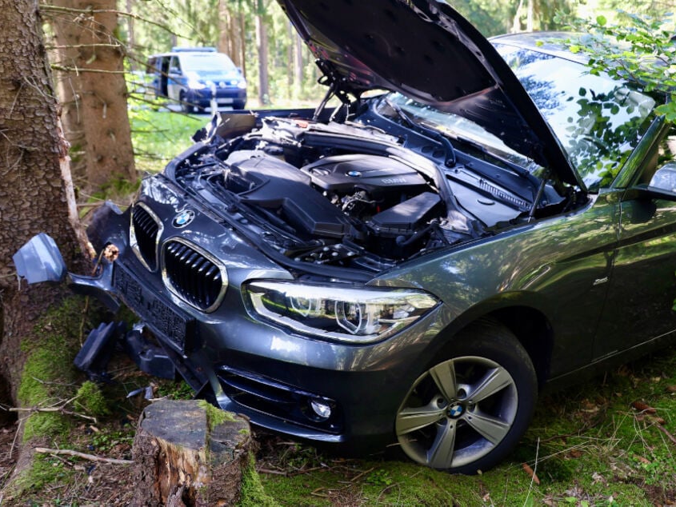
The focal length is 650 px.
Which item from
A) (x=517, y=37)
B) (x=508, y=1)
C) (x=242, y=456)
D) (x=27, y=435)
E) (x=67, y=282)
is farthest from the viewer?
(x=508, y=1)

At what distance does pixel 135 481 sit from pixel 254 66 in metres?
38.6

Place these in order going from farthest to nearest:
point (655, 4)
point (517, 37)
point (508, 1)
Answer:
point (508, 1) > point (655, 4) > point (517, 37)

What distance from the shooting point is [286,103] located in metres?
28.9

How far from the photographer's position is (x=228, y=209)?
3.16 metres

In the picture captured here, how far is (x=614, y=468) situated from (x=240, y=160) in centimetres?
249

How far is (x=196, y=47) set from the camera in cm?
1957

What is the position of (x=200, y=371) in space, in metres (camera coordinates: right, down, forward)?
(-0.58, 0.50, 2.74)

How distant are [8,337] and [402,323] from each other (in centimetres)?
223

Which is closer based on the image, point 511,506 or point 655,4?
point 511,506

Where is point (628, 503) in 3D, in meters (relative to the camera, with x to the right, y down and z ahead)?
(1.26, 1.08, 2.78)

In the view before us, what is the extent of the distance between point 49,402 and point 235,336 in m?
1.19

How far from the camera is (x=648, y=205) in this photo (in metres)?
3.11

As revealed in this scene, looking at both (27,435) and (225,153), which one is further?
(225,153)

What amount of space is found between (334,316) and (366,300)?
0.13 m

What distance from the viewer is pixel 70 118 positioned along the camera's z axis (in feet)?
23.3

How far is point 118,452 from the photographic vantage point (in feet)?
9.69

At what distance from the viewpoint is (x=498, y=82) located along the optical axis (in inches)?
104

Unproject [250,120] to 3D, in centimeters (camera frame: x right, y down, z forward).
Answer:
(-60, -92, 447)

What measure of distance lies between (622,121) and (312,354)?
6.55 feet

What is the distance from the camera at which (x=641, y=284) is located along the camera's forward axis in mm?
3145

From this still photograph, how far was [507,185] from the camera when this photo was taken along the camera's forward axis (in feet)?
10.8

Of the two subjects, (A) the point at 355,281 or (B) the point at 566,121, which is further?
(B) the point at 566,121
